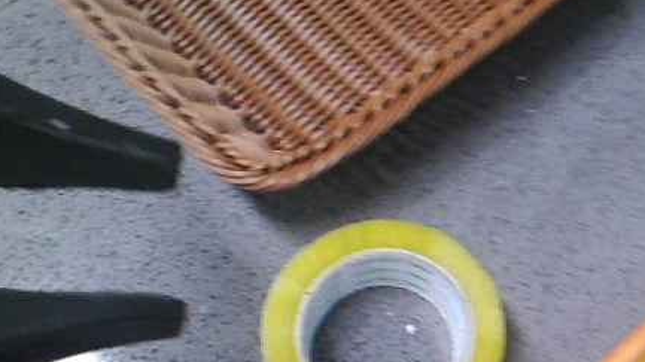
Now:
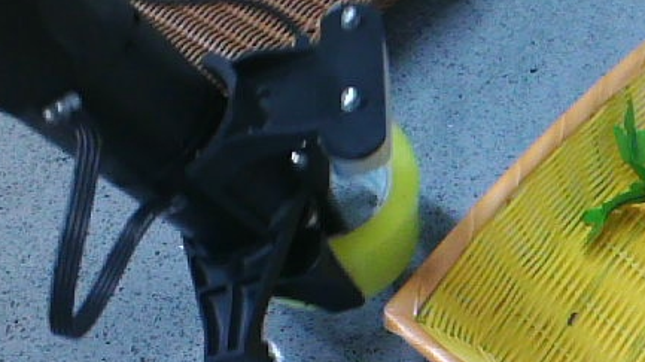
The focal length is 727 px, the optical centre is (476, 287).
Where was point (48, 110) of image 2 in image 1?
moved
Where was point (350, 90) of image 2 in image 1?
moved
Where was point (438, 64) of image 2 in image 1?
[575, 101]
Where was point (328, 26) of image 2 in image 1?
moved
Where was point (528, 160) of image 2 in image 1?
out of view
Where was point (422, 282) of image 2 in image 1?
out of view
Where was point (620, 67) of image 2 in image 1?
out of view
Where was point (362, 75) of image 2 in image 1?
moved
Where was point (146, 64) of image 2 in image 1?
moved
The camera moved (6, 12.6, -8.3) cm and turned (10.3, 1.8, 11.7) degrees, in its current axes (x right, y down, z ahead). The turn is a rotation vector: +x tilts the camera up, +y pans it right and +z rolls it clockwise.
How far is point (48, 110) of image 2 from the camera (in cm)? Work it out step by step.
Match in image 1: it moved, so can't triangulate
Depth ~ 23.3 cm
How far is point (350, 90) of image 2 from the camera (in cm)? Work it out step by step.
Match in image 1: it moved, so can't triangulate
Depth ~ 26.4 cm
